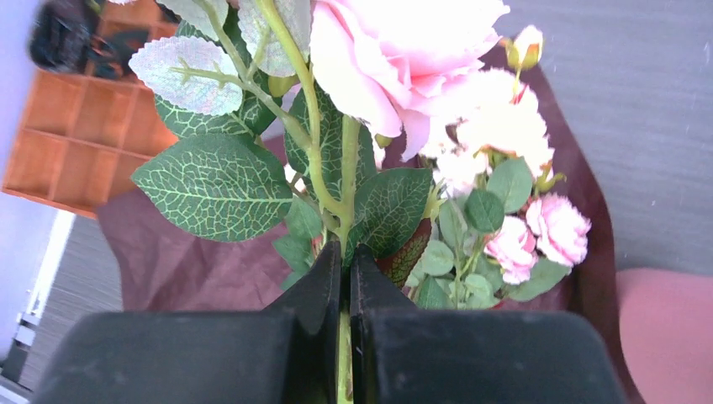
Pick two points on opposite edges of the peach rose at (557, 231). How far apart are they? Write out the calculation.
True size: about 4.8 cm
Edge pixels: (539, 249), (578, 211)
Apparent size = sqrt((578 - 539)^2 + (249 - 211)^2) = 54 px
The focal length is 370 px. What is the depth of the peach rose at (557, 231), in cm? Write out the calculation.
Distance = focal length * true size / apparent size = 370 * 4.8 / 54 = 32.9 cm
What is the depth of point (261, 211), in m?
0.128
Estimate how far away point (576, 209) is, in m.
0.354
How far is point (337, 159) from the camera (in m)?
0.121
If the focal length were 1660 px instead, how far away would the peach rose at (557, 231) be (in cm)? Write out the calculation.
Distance = focal length * true size / apparent size = 1660 * 4.8 / 54 = 147.6 cm
